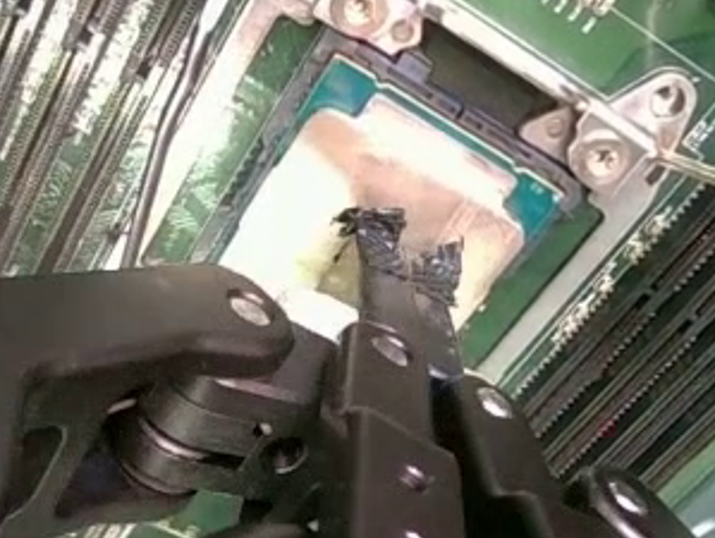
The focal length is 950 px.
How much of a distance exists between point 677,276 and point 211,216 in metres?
0.083

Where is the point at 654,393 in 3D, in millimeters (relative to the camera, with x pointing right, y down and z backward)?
(57, 24, -185)

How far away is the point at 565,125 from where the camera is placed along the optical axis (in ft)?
0.523

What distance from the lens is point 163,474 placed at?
0.349ft

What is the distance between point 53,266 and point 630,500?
0.108 metres

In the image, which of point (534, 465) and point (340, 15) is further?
point (340, 15)

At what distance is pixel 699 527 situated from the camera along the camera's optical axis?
19.6 centimetres

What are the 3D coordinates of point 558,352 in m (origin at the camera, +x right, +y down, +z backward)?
(0.038, 0.016, -0.182)

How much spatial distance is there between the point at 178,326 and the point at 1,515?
0.036 metres

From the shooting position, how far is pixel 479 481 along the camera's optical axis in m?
0.110

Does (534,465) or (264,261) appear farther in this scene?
(264,261)

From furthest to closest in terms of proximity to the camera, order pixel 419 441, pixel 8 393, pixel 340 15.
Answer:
pixel 340 15 → pixel 419 441 → pixel 8 393

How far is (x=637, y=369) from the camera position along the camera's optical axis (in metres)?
0.181

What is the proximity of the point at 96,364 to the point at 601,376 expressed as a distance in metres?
0.118

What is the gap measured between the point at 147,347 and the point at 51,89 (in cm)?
7.5

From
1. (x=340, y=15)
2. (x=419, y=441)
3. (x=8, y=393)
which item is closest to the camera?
(x=8, y=393)

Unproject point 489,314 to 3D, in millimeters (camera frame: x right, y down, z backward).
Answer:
(24, 9, -177)

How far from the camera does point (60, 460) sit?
0.096 meters

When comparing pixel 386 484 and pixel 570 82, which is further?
pixel 570 82

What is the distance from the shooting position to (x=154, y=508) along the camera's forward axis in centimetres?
10.6

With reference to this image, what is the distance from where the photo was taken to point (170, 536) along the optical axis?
0.678 ft

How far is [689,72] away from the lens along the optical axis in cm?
15.7
